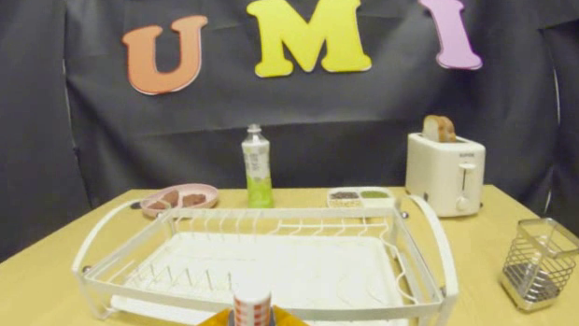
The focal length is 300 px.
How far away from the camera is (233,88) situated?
895mm

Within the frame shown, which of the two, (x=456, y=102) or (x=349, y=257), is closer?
(x=349, y=257)

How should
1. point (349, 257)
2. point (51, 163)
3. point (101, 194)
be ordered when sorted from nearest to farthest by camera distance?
point (349, 257) < point (51, 163) < point (101, 194)

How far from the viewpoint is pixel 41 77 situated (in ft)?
2.466

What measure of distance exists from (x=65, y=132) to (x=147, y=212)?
594 millimetres

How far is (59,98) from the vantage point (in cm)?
84.4

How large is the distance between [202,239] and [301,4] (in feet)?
2.744

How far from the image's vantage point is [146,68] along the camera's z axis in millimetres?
901

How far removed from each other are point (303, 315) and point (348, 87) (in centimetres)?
76.9

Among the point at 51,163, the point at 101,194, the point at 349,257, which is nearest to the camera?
the point at 349,257

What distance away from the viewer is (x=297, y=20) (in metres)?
0.843

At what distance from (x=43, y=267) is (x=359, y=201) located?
28.51 inches

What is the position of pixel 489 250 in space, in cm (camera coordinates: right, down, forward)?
(37.1, 16.6, 43.2)

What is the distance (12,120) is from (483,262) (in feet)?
4.205

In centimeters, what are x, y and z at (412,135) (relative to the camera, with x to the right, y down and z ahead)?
(31.3, -8.4, 72.0)

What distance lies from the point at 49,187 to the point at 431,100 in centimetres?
129.9

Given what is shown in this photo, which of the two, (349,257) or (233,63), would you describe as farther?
(233,63)

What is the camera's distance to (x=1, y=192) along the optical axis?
1.938 ft

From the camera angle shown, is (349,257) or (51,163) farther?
(51,163)

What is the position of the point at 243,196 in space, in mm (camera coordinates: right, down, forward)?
(-127, 106, 820)

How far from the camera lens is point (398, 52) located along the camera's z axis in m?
0.828

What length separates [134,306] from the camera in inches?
11.00

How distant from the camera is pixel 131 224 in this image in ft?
2.049
